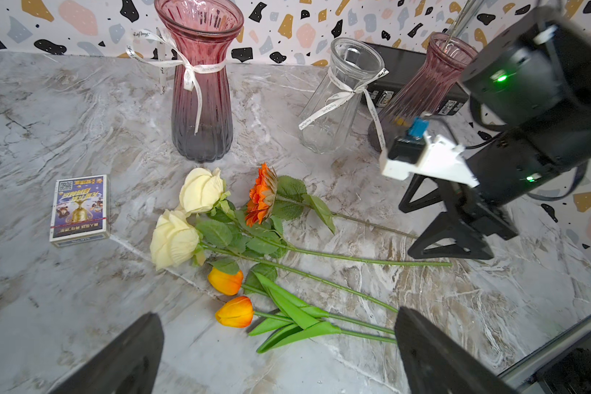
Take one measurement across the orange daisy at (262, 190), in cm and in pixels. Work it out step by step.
Actual size ≈ 8.2 cm
Opposite edges: (257, 223), (267, 166)
Size in pixels = √((267 − 257)² + (223 − 166)²) = 58 px
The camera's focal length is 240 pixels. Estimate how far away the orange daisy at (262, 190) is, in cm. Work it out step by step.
Depth = focal length × actual size ÷ size in pixels = 240 × 8.2 ÷ 58 = 33.9 cm
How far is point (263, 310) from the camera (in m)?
0.330
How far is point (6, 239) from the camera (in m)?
0.302
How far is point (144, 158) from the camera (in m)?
0.406
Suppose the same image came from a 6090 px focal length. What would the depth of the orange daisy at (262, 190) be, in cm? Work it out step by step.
Depth = focal length × actual size ÷ size in pixels = 6090 × 8.2 ÷ 58 = 861.0 cm
